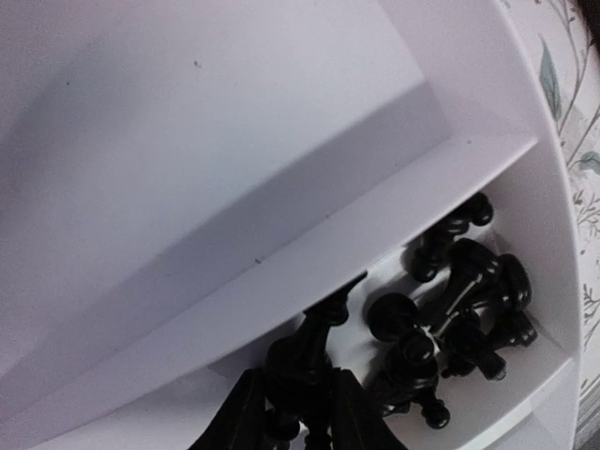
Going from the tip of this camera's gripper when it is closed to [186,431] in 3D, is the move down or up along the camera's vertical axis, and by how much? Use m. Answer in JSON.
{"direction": "down", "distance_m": 0.027}

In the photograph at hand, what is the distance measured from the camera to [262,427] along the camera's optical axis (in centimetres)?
8.3

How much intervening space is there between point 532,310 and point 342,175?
0.08 metres

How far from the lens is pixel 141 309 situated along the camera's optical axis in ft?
0.27

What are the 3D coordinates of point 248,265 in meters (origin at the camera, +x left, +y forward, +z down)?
(0.013, 0.084, 0.012)

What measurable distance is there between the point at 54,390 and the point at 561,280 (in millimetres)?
175

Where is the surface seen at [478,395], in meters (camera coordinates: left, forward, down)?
(-0.063, 0.087, 0.061)

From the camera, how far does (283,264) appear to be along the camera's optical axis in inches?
2.91

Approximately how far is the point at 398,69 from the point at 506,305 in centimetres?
7.8

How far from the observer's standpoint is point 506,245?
87 millimetres

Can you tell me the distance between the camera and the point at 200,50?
0.227ft

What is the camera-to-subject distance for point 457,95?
70 mm

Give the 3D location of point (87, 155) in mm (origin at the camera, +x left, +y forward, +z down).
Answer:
(56, 71, -17)

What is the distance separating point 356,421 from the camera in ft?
0.21

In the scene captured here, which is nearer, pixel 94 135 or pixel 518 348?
pixel 94 135

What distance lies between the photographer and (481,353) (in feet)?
0.27

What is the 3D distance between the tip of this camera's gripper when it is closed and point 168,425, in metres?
0.05

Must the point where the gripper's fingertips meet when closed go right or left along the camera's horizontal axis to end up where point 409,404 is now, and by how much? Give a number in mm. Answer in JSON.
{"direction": "right", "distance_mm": 38}

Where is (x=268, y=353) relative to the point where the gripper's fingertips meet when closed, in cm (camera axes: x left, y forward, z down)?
(0.8, -1.0, -1.5)

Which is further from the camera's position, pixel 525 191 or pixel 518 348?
pixel 518 348

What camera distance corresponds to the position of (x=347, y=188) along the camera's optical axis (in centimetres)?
8.2

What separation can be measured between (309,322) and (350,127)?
0.05 metres

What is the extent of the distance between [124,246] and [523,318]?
0.13 m

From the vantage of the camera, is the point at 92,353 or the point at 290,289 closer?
the point at 290,289

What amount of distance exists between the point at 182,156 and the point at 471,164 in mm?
67
